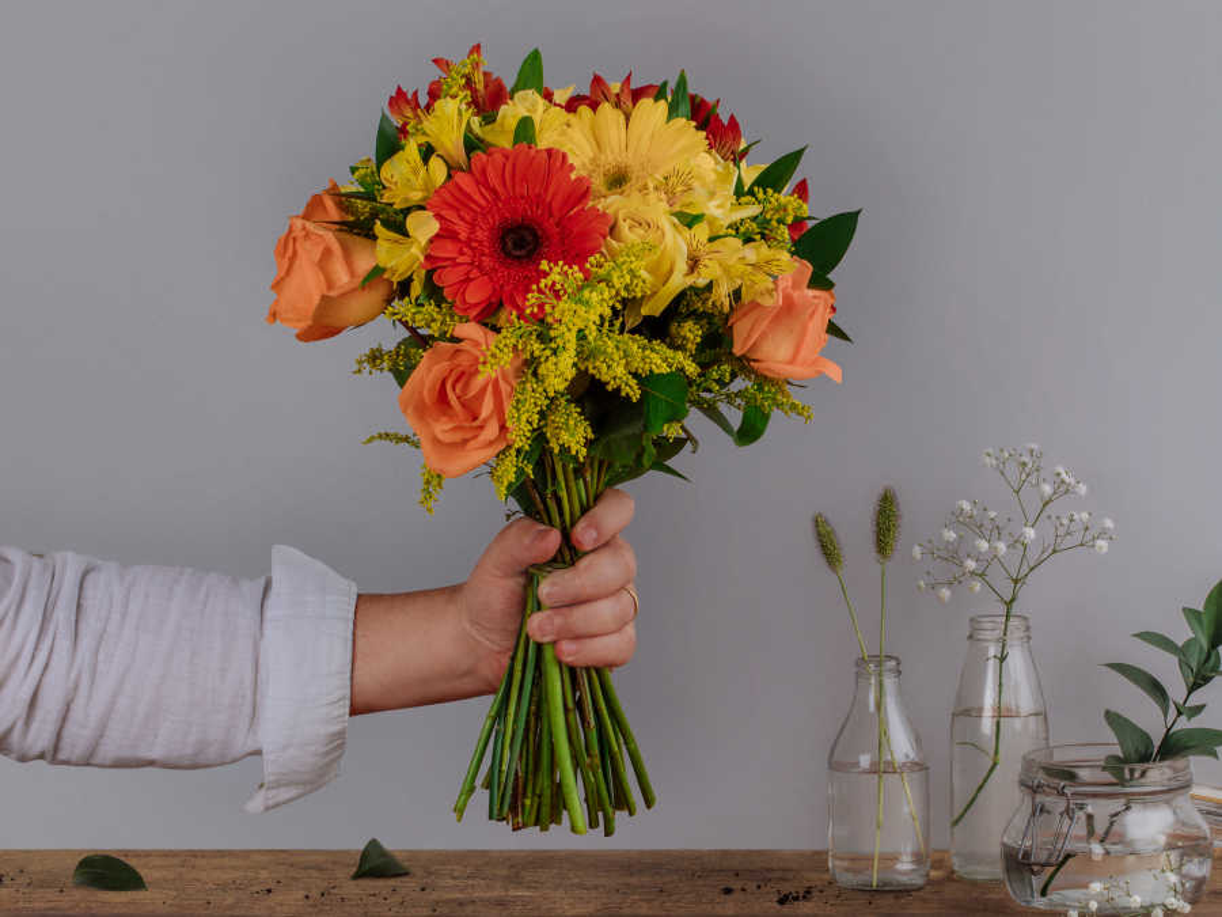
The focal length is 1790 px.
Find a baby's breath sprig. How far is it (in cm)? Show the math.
Position in the image: (1008, 549)
Endpoints: (951, 826), (1038, 446)
Size in pixels = √((1038 - 951)² + (826 - 446)²) = 390 px
Physical size ≈ 27.1 cm
Depth = focal length × physical size / size in pixels = 1790 × 27.1 / 390 = 124.4 cm
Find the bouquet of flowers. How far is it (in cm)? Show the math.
Position in the image: (566, 333)
Endpoints: (539, 56), (572, 828)
Size in pixels = √((572 - 539)² + (828 - 56)²) = 773 px
Physical size ≈ 42.2 cm
Depth = focal length × physical size / size in pixels = 1790 × 42.2 / 773 = 97.7 cm
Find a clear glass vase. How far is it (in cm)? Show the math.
Position in the image: (991, 739)
Endpoints: (972, 878), (1013, 614)
Size in pixels = √((1013 - 972)² + (878 - 614)²) = 267 px
Physical size ≈ 17.1 cm
Depth = focal length × physical size / size in pixels = 1790 × 17.1 / 267 = 114.6 cm
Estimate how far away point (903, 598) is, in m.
1.258
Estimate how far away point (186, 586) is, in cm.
110.4
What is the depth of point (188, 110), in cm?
127.0
